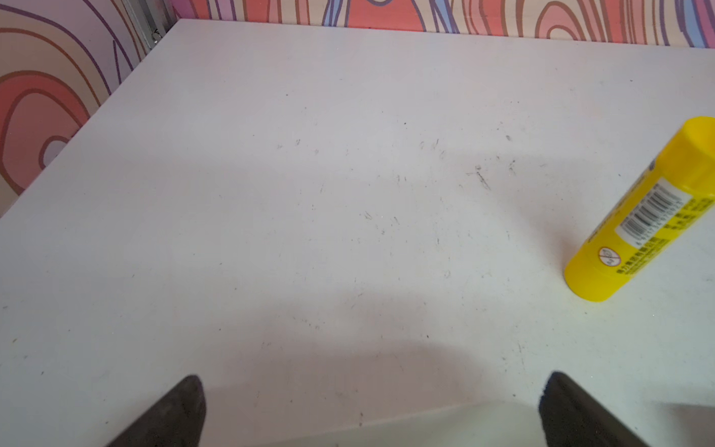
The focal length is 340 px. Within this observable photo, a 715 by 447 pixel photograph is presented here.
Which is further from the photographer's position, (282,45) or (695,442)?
(282,45)

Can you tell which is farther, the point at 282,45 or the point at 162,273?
the point at 282,45

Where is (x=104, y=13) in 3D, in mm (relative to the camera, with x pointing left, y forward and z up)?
(265, 356, 206)

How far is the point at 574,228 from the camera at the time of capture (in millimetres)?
212

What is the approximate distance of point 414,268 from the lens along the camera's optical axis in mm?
196

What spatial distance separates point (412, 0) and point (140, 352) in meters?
0.397

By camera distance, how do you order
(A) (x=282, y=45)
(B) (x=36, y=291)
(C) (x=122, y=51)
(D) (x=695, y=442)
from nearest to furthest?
(D) (x=695, y=442) → (B) (x=36, y=291) → (A) (x=282, y=45) → (C) (x=122, y=51)

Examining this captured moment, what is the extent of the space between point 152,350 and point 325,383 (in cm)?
8.6

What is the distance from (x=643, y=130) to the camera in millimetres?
267

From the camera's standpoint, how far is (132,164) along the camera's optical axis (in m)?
0.247

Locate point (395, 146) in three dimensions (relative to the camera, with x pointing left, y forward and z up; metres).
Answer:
(-0.030, 0.258, 0.056)

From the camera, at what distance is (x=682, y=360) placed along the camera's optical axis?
0.166 metres

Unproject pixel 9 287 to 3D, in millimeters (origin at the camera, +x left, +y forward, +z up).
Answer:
(189, 194, -32)

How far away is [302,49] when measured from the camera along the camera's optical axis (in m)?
0.340

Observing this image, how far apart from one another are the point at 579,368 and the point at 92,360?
0.235 meters

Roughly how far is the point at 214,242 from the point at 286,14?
0.312 m

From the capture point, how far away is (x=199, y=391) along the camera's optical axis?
0.098m

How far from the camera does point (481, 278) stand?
192 mm

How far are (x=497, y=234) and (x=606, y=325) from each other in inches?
2.74

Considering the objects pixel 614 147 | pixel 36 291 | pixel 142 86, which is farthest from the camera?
pixel 142 86

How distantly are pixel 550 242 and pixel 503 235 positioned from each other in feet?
0.090

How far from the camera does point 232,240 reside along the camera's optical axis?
0.210 meters

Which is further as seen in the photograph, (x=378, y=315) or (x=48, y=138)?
(x=48, y=138)
